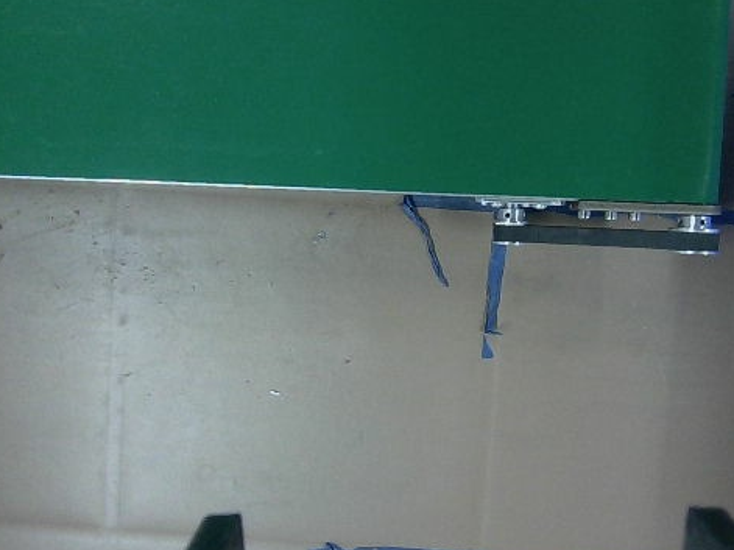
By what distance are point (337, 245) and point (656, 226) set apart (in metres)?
0.199

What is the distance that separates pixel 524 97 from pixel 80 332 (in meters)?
0.325

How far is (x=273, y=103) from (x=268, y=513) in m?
0.273

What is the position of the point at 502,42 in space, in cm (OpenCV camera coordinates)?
(7.4, -12.7, 39.2)

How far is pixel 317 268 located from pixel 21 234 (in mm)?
197

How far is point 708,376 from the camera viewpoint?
0.468 m

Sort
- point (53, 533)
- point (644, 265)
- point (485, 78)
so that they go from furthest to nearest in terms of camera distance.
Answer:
point (53, 533) → point (644, 265) → point (485, 78)

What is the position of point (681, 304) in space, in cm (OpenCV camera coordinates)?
(20.6, 1.9, 46.5)

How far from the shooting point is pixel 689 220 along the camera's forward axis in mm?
393

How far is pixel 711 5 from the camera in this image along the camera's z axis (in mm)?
383

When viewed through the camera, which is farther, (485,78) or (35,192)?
(35,192)

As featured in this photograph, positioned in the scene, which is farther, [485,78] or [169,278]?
[169,278]

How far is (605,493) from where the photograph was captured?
47.9cm

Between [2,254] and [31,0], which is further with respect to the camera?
[2,254]

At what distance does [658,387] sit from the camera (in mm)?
471

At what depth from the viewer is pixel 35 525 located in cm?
50.9

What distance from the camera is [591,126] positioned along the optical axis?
0.392 m

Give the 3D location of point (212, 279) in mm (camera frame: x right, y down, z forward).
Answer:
(-102, 3, 486)

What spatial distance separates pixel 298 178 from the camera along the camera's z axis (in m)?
0.405

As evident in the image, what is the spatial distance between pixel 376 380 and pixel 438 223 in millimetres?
113

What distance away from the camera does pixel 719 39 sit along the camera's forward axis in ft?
1.263

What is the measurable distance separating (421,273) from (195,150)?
16.3 centimetres

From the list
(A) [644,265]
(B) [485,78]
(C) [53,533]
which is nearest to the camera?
(B) [485,78]
